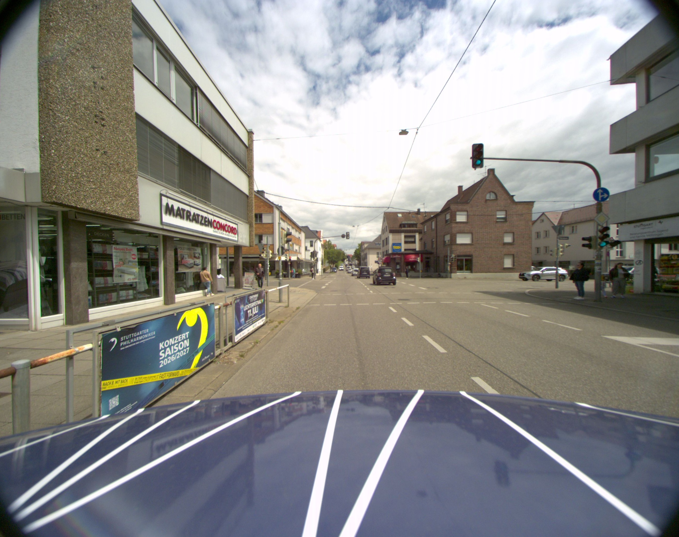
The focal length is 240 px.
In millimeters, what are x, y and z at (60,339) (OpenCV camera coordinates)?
(-6415, 1557, 5461)

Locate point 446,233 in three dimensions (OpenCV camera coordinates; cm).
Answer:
(1492, -536, 3370)

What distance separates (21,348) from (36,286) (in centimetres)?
154

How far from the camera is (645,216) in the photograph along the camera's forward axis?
1082 centimetres

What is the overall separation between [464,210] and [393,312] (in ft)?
94.2

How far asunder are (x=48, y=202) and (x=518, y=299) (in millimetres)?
16974

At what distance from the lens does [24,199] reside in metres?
5.09

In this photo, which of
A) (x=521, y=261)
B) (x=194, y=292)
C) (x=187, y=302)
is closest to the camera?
(x=187, y=302)

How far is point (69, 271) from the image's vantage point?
5.98 metres

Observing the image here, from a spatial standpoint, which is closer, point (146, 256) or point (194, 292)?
point (146, 256)

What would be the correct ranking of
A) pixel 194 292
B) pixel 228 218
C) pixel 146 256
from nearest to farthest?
pixel 146 256
pixel 194 292
pixel 228 218

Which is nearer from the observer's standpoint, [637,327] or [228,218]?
[637,327]

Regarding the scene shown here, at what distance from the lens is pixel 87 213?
5873 millimetres

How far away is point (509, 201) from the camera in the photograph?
31401mm

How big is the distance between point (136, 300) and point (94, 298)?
167 centimetres

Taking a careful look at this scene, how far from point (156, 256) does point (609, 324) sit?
15.0 meters

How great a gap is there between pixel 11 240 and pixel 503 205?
39.7m

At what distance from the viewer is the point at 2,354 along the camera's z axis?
4.47 metres

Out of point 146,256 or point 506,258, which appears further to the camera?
point 506,258

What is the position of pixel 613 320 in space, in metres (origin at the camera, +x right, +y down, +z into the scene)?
(8.32, 1.51, 7.27)

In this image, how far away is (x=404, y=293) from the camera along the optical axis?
1483cm

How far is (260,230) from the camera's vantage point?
31.4 metres

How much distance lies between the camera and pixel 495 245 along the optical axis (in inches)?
1246
